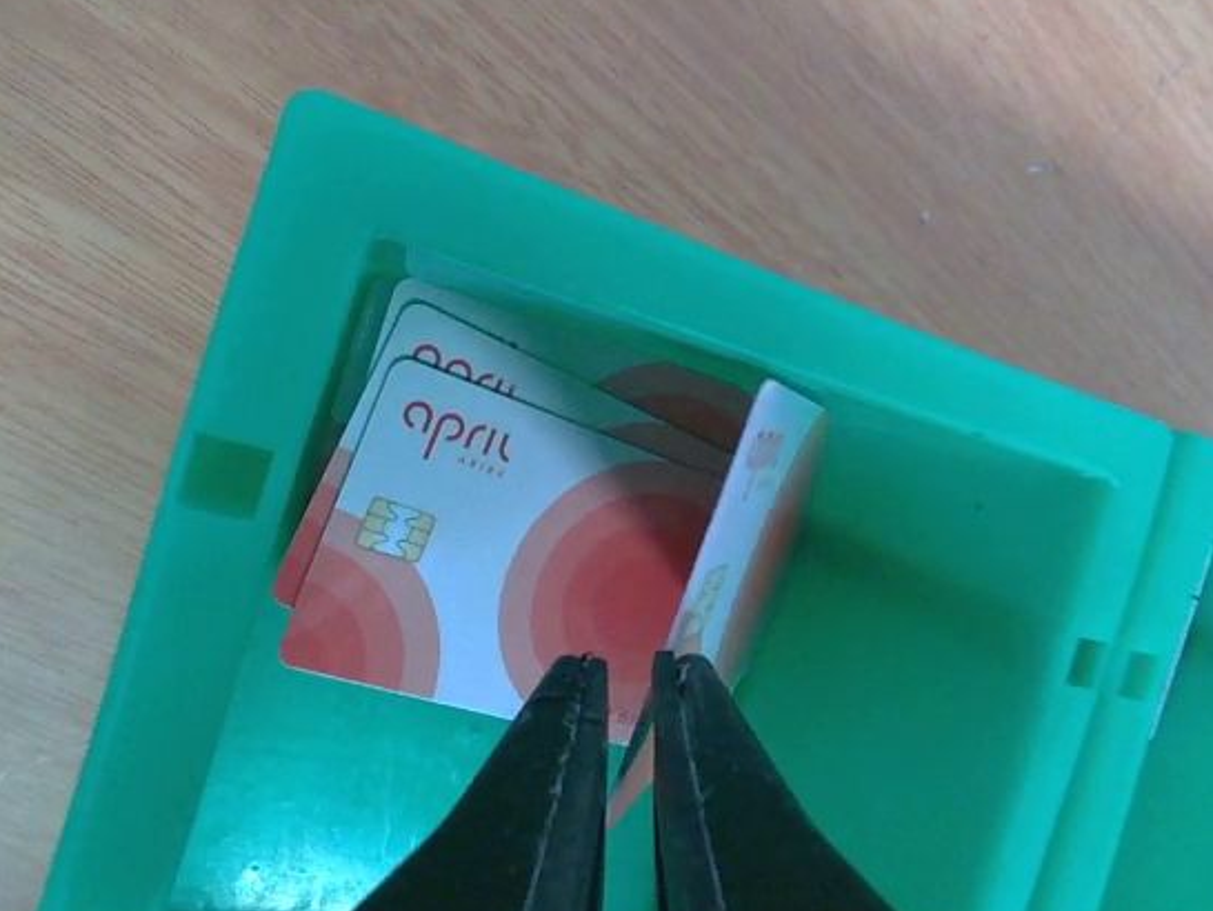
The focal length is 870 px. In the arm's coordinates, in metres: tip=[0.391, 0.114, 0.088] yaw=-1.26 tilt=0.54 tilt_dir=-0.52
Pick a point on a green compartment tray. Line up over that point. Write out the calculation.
Green compartment tray: pixel (1040, 578)
Where the gripper would land: (494, 560)
Error right in the picture ≈ 0.064 m
Error up in the picture ≈ 0.006 m (measured parallel to the ground, though from here the point appears below the landing spot)
Picture right, in the arm's axes = (cos(yaw), sin(yaw)) = (cos(-1.26), sin(-1.26)) = (0.306, -0.952)
Picture up, in the arm's axes = (-sin(yaw), cos(yaw)) = (0.952, 0.306)
Move = error right * picture right + error up * picture up = 0.064 * (0.306, -0.952) + 0.006 * (0.952, 0.306) = (0.025, -0.059) m
New position = tip + move = (0.391, 0.114) + (0.025, -0.059) = (0.416, 0.055) m
Length of the move = sqrt(0.025^2 + (-0.059)^2) = 0.064 m
Lined up before moving (within 0.02 m)? 0.064 >= 0.02, so no
